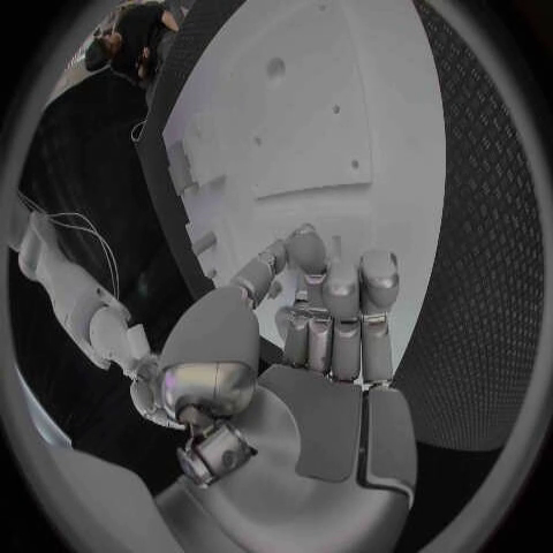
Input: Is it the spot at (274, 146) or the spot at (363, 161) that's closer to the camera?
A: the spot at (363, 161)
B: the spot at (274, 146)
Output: A
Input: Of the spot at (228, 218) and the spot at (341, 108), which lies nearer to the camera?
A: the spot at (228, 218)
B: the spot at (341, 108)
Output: B
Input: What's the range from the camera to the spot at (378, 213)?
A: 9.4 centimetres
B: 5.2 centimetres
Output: A
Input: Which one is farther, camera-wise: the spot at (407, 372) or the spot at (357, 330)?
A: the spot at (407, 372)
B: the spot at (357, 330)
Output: A
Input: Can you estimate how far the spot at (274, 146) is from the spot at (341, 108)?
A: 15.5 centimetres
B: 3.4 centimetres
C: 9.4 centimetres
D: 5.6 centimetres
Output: D
